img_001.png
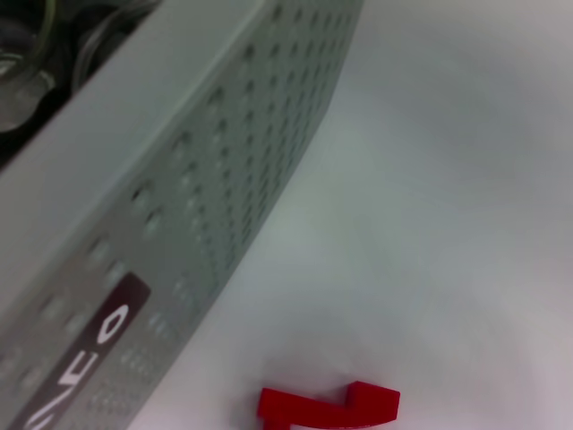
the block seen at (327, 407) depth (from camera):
19 cm
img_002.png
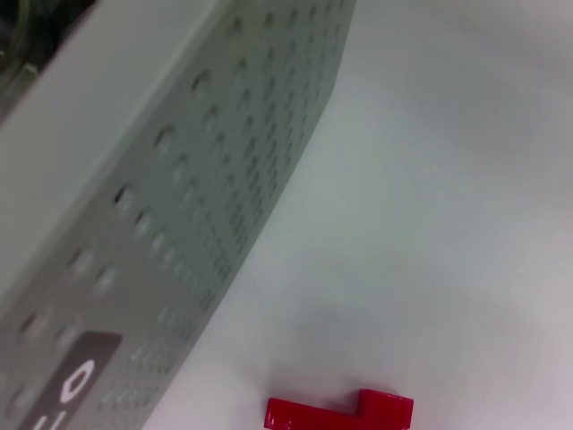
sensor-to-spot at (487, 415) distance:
19 cm
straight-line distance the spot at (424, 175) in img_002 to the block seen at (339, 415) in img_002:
10 cm
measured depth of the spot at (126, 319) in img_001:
11 cm
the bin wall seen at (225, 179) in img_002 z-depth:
12 cm
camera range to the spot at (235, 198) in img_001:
14 cm
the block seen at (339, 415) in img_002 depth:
18 cm
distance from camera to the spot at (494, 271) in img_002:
20 cm
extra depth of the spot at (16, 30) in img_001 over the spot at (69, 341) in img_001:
13 cm
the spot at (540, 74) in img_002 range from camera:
23 cm
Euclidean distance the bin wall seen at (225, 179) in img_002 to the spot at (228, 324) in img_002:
9 cm
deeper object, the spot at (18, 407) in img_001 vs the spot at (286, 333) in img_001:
The spot at (286, 333) in img_001
